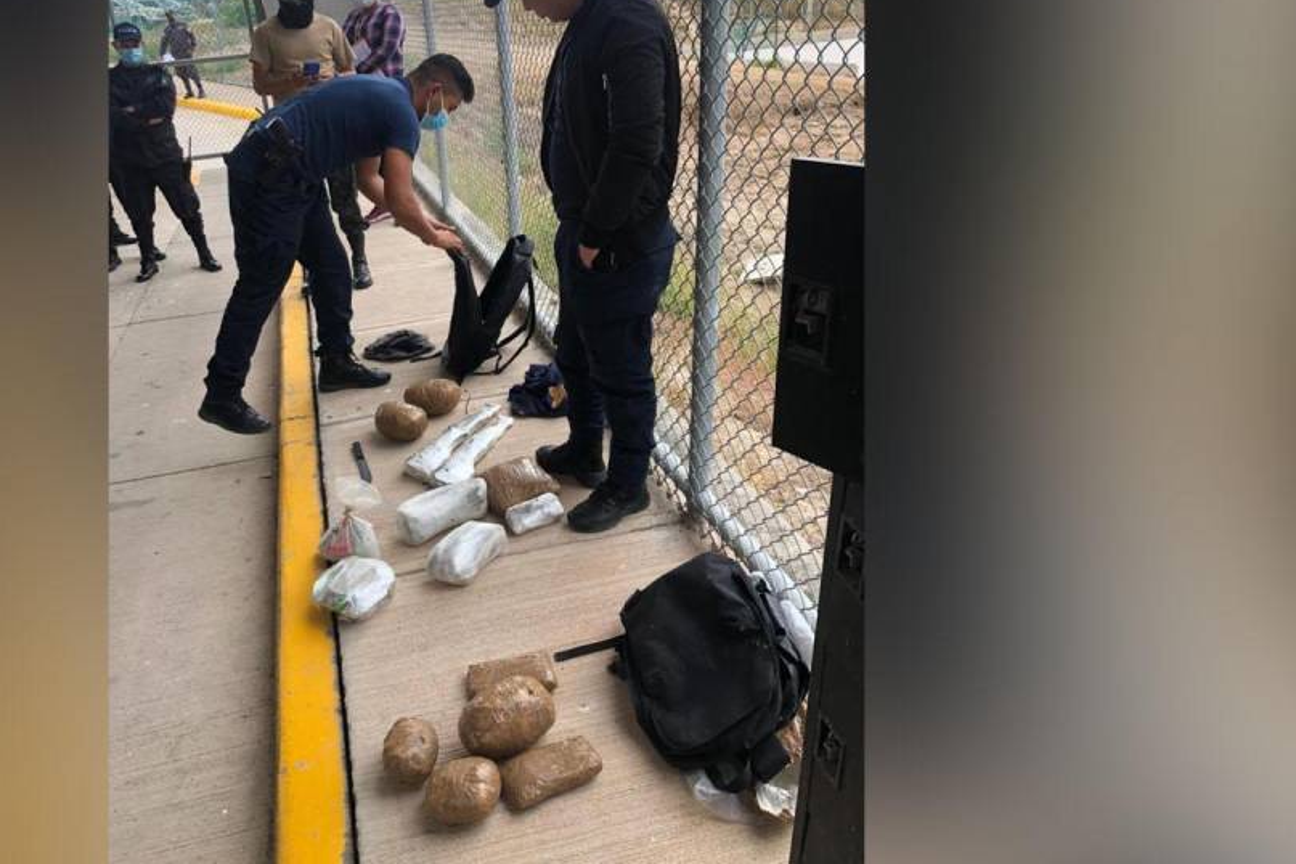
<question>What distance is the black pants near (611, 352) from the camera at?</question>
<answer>About 352.7 centimetres from the camera.</answer>
